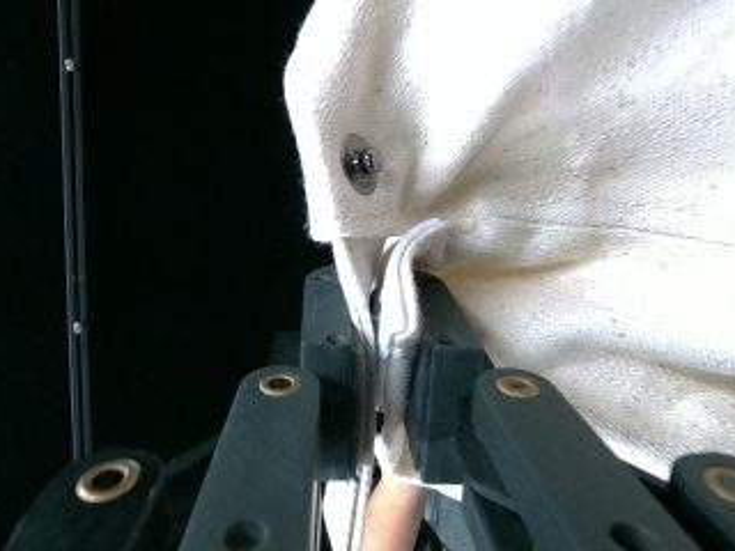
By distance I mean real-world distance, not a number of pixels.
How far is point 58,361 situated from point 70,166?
0.405 m

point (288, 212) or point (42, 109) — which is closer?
point (42, 109)

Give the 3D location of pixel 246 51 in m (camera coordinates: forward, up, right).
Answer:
(1.105, 0.507, -0.273)

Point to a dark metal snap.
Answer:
[364,161]

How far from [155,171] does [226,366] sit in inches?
18.77

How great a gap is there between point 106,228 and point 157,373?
1.114 feet

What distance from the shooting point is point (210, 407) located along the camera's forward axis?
3.824ft

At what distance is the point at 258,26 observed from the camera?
1113 millimetres

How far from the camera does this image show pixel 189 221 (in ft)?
3.572

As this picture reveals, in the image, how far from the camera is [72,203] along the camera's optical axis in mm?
963

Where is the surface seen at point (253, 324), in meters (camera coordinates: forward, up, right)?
(1.189, -0.119, -0.276)

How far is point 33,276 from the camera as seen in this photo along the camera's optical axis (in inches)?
37.46

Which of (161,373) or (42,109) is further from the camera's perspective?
(161,373)

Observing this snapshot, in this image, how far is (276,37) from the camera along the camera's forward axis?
113.5 cm

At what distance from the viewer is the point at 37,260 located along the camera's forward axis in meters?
0.952

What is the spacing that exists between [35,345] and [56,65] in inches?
22.16

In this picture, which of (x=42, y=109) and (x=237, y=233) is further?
(x=237, y=233)

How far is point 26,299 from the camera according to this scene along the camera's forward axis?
37.43 inches

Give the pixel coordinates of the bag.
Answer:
[579,230]
